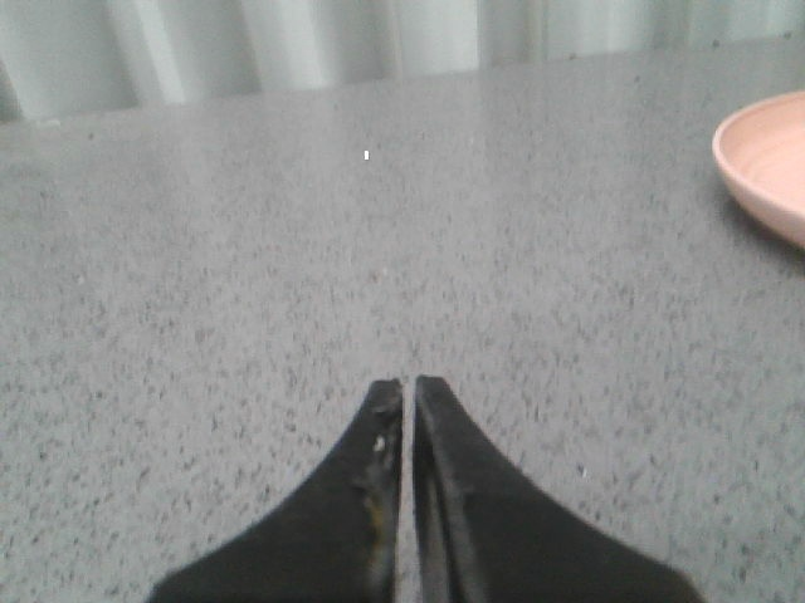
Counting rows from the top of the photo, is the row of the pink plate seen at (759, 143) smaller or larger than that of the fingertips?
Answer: Smaller.
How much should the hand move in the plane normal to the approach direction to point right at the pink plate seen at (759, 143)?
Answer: 18.9 cm to the right and 2.2 cm up.
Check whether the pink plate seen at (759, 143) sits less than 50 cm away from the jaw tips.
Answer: Yes.
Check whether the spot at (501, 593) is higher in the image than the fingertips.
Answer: No.
